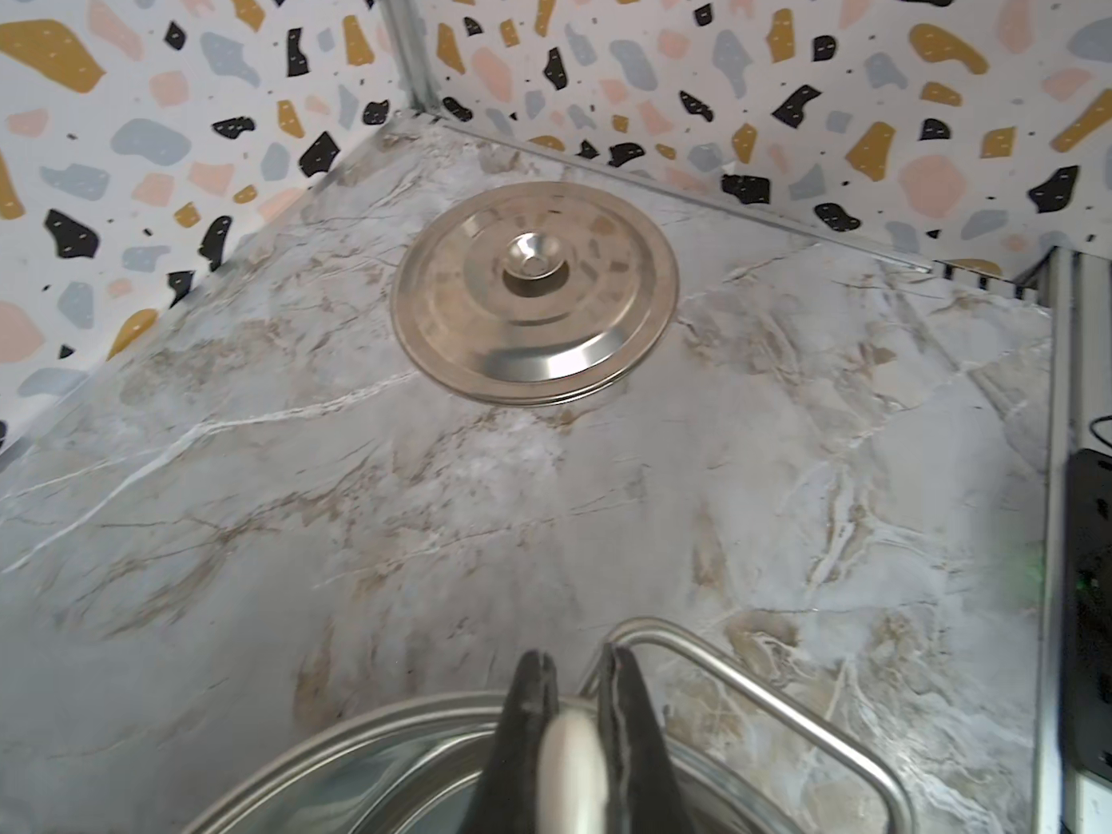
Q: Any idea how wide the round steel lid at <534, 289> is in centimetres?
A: 25.7 centimetres
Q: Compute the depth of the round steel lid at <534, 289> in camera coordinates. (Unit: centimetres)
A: 46.6 centimetres
